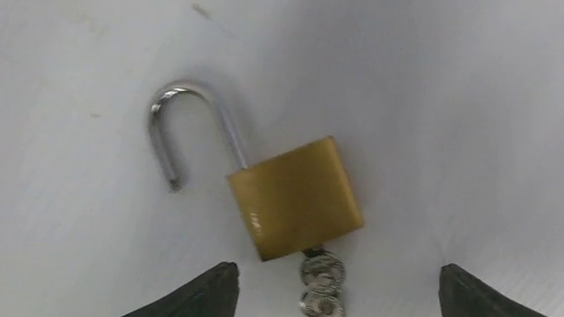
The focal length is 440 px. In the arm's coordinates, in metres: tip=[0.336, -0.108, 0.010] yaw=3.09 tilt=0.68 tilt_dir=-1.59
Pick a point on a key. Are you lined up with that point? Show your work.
Key: at (320, 271)
Where the gripper would land, going straight down: (336, 275)
Gap right in the picture ≈ -0.006 m
Gap up in the picture ≈ 0.002 m
Picture right, in the arm's axes = (cos(yaw), sin(yaw)) = (cos(3.09), sin(3.09)) = (-0.999, 0.052)
Picture up, in the arm's axes = (-sin(yaw), cos(yaw)) = (-0.052, -0.999)
Move = gap right × picture right + gap up × picture up = -0.006 × (-0.999, 0.052) + 0.002 × (-0.052, -0.999) = (0.006, -0.002) m
New position = tip + move = (0.336, -0.108) + (0.006, -0.002) = (0.342, -0.110) m
Length of the move = √(0.006² + (-0.002)²) = 0.006 m
Lined up (within 0.02 m)? 0.006 < 0.02, so yes
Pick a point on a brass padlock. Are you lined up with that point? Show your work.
Brass padlock: at (297, 196)
Where the gripper would land, going straight down: (336, 275)
Gap right in the picture ≈ -0.012 m
Gap up in the picture ≈ 0.029 m
Picture right, in the arm's axes = (cos(yaw), sin(yaw)) = (cos(3.09), sin(3.09)) = (-0.999, 0.052)
Picture up, in the arm's axes = (-sin(yaw), cos(yaw)) = (-0.052, -0.999)
Move = gap right × picture right + gap up × picture up = -0.012 × (-0.999, 0.052) + 0.029 × (-0.052, -0.999) = (0.010, -0.030) m
New position = tip + move = (0.336, -0.108) + (0.010, -0.030) = (0.346, -0.138) m
Length of the move = √(0.010² + (-0.030)²) = 0.032 m
Lined up (within 0.02 m)? 0.032 ≥ 0.02, so no
